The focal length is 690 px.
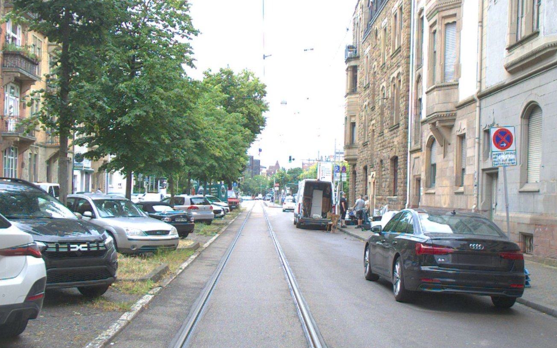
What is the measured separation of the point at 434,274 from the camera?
32.9 ft

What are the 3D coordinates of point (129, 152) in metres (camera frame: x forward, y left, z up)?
(19.81, 4.29, 0.61)

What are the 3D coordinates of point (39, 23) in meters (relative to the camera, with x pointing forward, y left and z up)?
(14.51, 5.04, 3.02)

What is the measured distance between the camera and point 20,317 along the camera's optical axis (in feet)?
19.8

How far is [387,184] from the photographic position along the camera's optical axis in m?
36.8

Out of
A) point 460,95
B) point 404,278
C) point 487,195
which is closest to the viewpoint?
point 404,278

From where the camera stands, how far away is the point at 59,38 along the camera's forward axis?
1479cm

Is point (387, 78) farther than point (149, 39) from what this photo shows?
Yes

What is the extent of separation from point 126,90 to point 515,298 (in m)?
12.0

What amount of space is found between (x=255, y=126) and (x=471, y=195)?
1651 inches

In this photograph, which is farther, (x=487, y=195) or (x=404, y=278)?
(x=487, y=195)

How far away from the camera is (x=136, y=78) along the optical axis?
1969cm

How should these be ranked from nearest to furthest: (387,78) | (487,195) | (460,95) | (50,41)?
1. (50,41)
2. (487,195)
3. (460,95)
4. (387,78)

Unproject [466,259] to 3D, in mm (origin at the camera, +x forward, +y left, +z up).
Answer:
(10074, -2742, -1192)

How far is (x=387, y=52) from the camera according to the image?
37948mm

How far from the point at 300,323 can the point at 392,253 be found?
3.79 meters

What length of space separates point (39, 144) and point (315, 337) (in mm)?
42080

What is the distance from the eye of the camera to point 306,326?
834cm

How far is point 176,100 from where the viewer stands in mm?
20627

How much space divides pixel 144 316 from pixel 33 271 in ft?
8.74

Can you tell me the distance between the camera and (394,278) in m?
10.9

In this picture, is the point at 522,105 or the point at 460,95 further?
the point at 460,95

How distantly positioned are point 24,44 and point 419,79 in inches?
987
